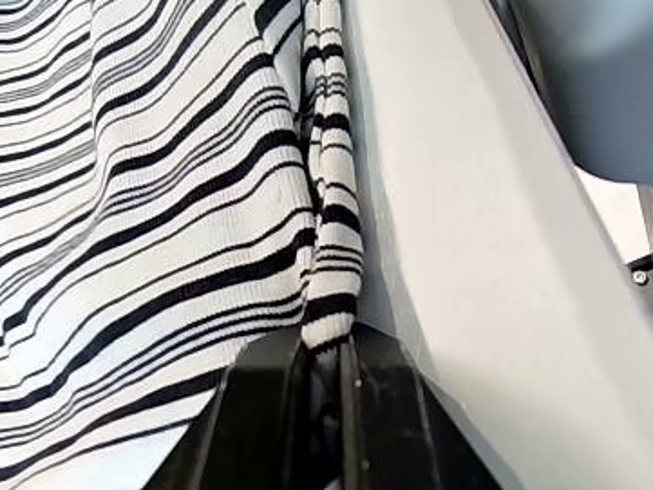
Say which is nearer to the lens: the surface at x=266, y=440 or the surface at x=261, y=349. Use a full sentence.
Out of the surface at x=266, y=440 and the surface at x=261, y=349, closest to the camera is the surface at x=266, y=440.
How far apart are the surface at x=261, y=349 and the surface at x=422, y=387 in real space, point to point (cm)? A rough figure will do. Use a full sentence.
In the real scene, the surface at x=261, y=349 and the surface at x=422, y=387 are separated by 3 centimetres, point to point.
For this image, determine the depth of the surface at x=35, y=150. Measure in cm. A rough figure will do. Use a full sentence.
From the viewpoint of this photo, the surface at x=35, y=150 is 20 centimetres away.
I'm checking: the surface at x=422, y=387 further than 5 centimetres from the camera? (yes/no)
Yes
